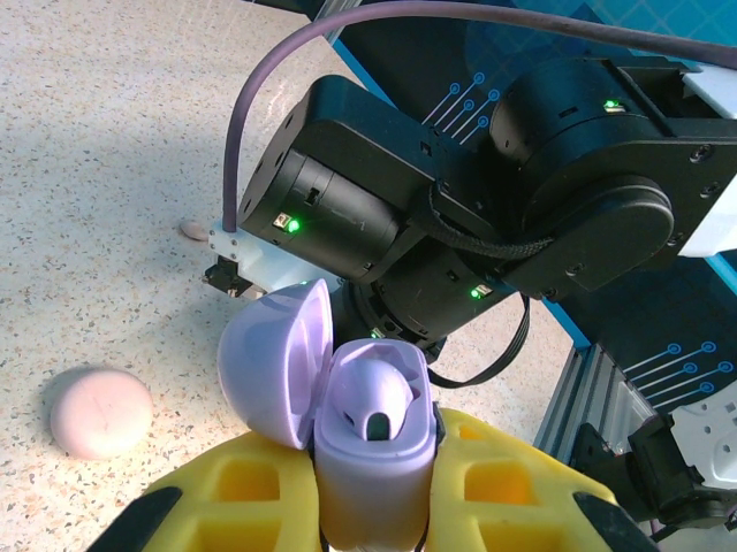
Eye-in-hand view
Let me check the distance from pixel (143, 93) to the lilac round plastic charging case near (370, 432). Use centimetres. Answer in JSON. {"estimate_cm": 45.7}
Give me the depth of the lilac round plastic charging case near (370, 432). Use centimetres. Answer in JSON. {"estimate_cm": 6.9}
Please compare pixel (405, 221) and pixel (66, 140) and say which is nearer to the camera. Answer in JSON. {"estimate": "pixel (405, 221)"}
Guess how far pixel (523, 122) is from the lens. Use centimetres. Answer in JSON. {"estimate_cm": 16.6}
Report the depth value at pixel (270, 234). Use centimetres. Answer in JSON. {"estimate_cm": 16.9}
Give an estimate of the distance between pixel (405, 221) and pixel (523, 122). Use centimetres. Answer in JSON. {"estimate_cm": 5.7}
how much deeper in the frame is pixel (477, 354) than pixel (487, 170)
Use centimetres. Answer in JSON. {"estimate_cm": 31.4}
